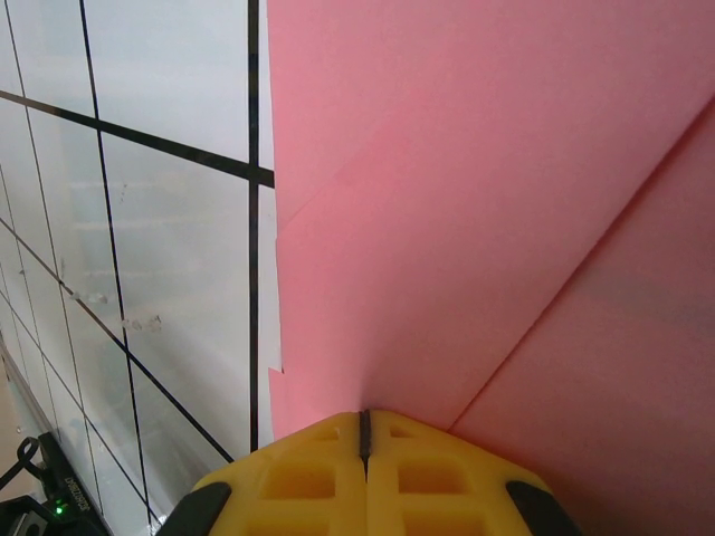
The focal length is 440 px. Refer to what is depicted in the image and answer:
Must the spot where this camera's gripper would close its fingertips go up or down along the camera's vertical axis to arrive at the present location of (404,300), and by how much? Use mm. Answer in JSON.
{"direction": "up", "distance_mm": 29}

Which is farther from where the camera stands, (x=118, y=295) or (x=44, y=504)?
(x=44, y=504)

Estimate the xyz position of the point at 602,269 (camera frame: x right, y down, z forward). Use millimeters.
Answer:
(32, 0, 57)

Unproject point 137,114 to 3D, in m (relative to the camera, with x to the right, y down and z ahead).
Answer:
(-0.070, -0.050, 0.139)

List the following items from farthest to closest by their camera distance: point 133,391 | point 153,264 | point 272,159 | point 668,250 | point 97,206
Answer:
point 133,391 → point 97,206 → point 153,264 → point 272,159 → point 668,250

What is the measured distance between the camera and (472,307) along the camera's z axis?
0.235ft

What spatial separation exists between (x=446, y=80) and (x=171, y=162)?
95 mm

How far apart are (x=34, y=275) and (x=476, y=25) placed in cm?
35.5

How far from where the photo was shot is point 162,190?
0.456ft

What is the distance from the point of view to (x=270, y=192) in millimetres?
101

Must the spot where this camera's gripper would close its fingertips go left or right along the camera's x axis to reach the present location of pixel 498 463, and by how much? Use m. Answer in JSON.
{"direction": "right", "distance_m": 0.019}

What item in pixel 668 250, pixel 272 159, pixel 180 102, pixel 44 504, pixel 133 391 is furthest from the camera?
pixel 44 504

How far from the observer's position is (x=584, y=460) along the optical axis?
0.06 meters

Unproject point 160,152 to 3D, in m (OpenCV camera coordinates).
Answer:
(-0.060, -0.037, 0.134)

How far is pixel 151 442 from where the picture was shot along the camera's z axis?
0.21 metres

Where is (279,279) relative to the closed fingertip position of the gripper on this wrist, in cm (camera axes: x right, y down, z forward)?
(-2.1, -3.3, 1.3)

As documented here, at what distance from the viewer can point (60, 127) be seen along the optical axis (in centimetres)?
19.6

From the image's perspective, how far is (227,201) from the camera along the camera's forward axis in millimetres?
114

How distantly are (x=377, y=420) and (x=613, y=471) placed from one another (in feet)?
0.13

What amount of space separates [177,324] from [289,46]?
0.11 meters

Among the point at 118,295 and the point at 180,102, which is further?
the point at 118,295

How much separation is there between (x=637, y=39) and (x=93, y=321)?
0.837ft

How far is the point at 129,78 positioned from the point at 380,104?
0.340ft

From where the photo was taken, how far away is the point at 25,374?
0.47 meters

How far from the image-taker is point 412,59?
0.07 m

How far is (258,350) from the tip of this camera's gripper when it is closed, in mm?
42
